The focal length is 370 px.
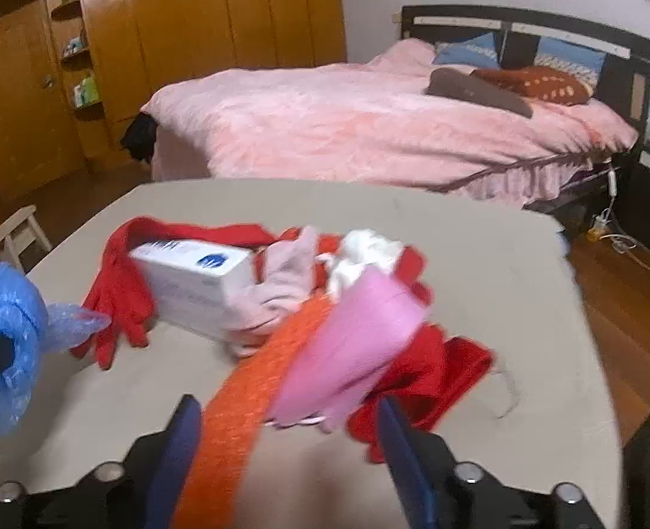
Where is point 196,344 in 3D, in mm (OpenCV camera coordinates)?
(-86, 52, 228)

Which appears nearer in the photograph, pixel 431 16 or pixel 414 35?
pixel 431 16

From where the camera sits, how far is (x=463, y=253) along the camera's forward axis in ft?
1.00

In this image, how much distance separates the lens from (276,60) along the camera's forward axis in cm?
290.8

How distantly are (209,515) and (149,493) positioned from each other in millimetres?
56

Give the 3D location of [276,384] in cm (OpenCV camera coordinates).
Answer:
(-2.0, 5.0, 14.5)

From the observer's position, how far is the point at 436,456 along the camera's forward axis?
0.08 metres

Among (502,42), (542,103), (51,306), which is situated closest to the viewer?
(51,306)

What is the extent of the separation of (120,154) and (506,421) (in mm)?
3202

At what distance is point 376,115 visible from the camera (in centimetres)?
69.5

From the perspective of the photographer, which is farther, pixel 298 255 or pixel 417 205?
pixel 417 205

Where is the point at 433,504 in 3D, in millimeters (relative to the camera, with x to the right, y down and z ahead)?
(24, 49, 61)

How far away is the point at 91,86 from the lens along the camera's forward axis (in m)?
2.26

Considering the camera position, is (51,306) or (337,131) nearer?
(51,306)

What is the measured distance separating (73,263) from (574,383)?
1.553 feet

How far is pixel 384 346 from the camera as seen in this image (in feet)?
0.52

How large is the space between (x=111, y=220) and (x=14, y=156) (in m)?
3.34

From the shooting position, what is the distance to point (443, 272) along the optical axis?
283 millimetres

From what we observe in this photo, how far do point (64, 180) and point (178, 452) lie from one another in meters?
3.51

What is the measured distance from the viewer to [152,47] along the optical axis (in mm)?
2300

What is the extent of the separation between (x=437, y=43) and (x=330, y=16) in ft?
4.55

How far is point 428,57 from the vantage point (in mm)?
2002

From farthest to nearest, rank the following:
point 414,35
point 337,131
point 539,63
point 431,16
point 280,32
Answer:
point 280,32 > point 414,35 > point 431,16 > point 539,63 > point 337,131
